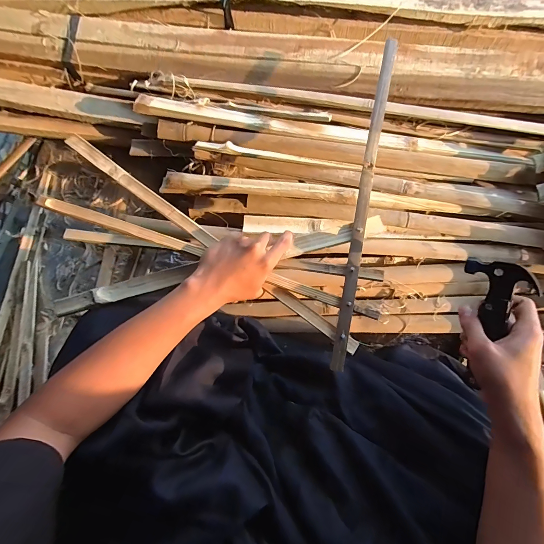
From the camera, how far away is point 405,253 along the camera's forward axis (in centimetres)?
54.0

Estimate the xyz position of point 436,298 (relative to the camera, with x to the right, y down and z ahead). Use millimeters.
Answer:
(297, 47, 537)

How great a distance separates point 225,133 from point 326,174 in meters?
0.208

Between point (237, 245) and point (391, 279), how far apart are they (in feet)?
0.991

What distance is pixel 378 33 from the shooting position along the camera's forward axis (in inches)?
21.58

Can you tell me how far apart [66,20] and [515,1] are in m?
0.896

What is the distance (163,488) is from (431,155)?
2.071ft

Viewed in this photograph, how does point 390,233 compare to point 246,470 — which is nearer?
point 246,470

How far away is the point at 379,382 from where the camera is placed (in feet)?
1.487

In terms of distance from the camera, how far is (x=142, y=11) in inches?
25.59

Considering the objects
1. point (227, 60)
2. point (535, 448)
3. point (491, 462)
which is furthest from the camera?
point (227, 60)

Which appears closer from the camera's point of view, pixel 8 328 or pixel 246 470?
pixel 246 470

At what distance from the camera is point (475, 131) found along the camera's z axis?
20.75 inches

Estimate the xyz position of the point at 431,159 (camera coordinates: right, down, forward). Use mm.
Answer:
(273, -192, 504)

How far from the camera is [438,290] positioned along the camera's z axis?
53.5 centimetres

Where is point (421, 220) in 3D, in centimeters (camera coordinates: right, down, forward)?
(25.9, -8.9, 51.2)

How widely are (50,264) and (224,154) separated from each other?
47.3 cm

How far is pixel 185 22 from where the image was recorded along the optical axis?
652mm

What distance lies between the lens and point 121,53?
2.038 feet

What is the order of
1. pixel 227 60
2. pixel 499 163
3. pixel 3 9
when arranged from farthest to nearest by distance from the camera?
1. pixel 3 9
2. pixel 227 60
3. pixel 499 163

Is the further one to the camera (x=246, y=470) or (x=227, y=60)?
(x=227, y=60)

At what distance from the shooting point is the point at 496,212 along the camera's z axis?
0.495 meters

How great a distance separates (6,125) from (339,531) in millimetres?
986
